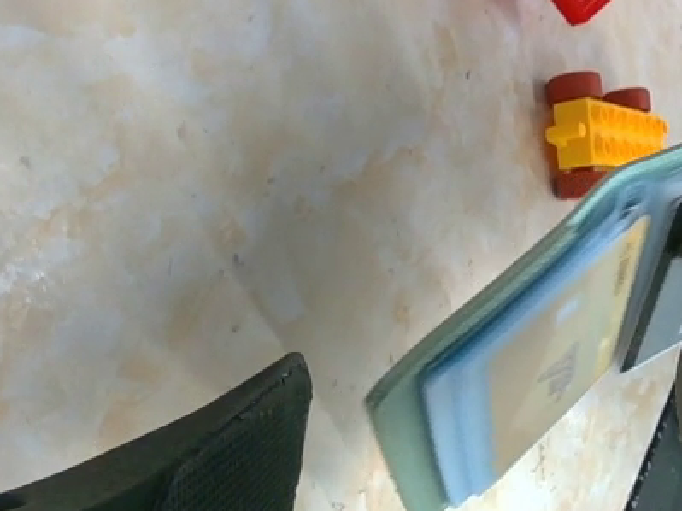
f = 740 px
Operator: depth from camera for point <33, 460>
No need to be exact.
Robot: 18 cm
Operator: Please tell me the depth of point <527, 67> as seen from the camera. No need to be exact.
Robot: 35 cm
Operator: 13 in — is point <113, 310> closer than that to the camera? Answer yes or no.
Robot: yes
